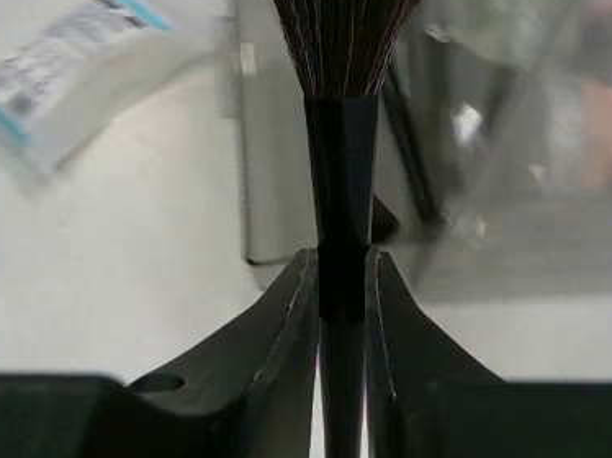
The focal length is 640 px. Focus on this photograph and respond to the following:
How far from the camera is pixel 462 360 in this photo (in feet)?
0.280

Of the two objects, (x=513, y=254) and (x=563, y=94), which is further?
(x=513, y=254)

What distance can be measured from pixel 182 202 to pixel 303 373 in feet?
1.142

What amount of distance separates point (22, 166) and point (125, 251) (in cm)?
9.8

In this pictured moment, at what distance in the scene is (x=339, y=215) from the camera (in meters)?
0.129

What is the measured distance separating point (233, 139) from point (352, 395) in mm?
332

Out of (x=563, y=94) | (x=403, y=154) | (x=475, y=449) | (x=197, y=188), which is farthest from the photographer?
(x=197, y=188)

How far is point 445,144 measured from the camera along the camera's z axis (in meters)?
0.297

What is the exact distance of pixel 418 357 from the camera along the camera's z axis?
0.281 ft

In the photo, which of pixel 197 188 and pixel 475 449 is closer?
pixel 475 449

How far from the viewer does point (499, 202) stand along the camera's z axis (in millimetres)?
266

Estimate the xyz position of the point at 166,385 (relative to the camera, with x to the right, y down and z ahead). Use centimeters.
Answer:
(-1.6, 1.8, 7.6)

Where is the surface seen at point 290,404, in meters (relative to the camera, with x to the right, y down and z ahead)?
(-0.002, 0.024, 0.089)

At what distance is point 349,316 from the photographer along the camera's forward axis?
14.0 centimetres

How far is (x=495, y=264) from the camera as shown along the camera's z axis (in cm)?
35.4

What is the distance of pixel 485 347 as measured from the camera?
40.1 centimetres

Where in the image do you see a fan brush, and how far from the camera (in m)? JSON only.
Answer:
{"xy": [336, 0], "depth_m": 0.111}

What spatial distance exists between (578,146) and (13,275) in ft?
1.132
